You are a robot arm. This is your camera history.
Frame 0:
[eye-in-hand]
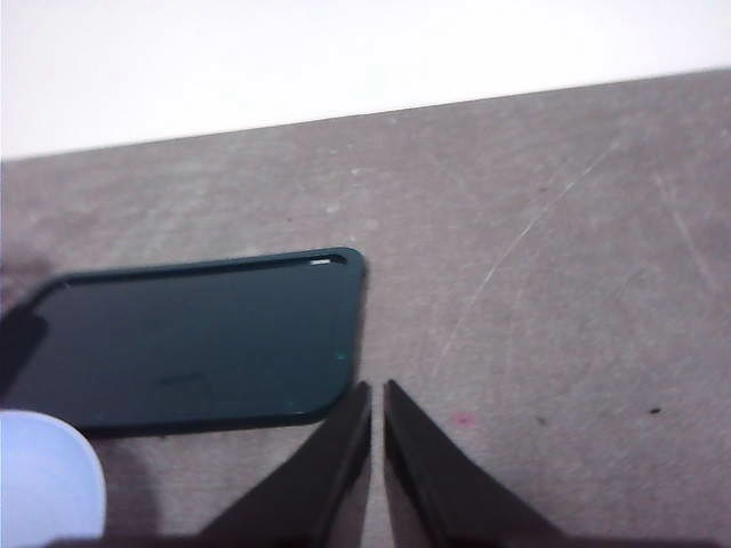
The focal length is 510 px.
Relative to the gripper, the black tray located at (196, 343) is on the left.
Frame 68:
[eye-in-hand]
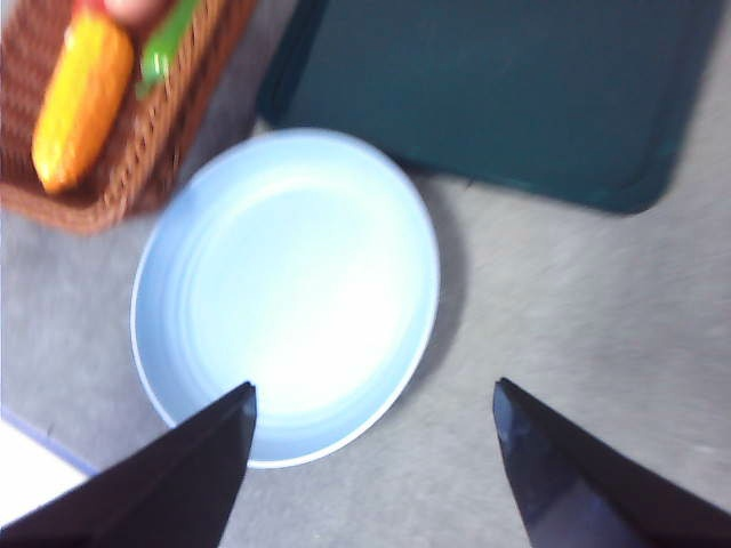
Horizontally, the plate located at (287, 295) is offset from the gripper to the left.
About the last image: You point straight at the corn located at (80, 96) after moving 8.4 inches left and 2.2 inches up.
